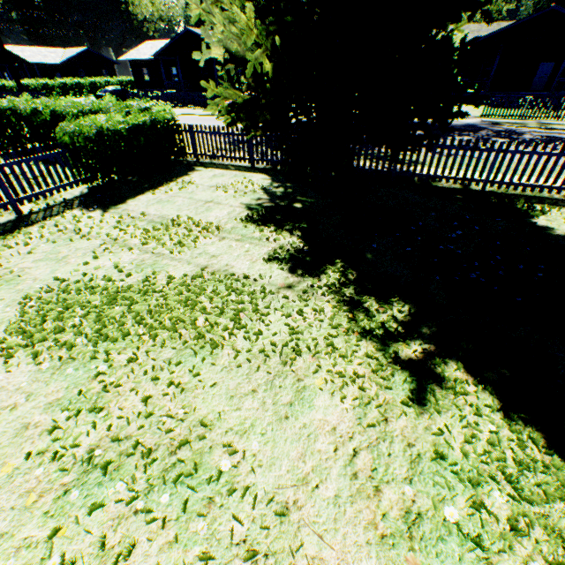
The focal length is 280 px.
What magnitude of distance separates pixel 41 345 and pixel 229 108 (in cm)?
649

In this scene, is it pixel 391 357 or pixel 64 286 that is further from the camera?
pixel 64 286

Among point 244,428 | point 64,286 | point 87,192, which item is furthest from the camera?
point 87,192

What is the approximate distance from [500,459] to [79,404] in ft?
13.8

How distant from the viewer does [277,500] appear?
2.34 metres

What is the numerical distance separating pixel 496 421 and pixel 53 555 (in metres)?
3.97

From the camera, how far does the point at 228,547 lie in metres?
2.11

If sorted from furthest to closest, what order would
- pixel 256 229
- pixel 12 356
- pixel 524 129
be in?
pixel 524 129 → pixel 256 229 → pixel 12 356

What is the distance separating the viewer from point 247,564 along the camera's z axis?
2.04 m

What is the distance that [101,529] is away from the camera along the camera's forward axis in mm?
2211

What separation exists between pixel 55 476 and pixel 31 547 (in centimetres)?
49

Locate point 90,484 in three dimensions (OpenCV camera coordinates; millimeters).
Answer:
(-1669, 1753, 2455)

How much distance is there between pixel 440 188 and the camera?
330 inches

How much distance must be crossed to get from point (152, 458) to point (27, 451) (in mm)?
1241

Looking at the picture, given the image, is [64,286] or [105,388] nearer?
[105,388]

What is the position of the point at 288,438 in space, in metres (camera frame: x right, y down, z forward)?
(0.06, 1.51, 2.74)

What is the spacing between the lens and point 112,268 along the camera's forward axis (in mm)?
5172

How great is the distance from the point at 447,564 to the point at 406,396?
51.2 inches

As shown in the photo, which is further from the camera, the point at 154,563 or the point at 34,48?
the point at 34,48

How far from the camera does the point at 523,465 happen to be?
2.49m

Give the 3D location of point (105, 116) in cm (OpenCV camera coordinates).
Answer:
(-561, -528, 896)

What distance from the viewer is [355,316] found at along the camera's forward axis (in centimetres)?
402

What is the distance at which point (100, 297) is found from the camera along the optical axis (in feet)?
14.8
